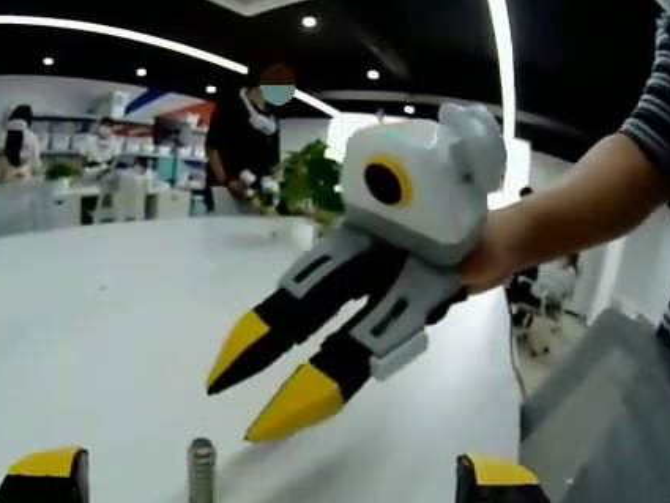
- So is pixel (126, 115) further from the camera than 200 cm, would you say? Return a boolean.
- true
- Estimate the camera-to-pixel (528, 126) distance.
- That's 407 cm.
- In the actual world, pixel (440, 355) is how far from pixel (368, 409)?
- 19 cm or so.
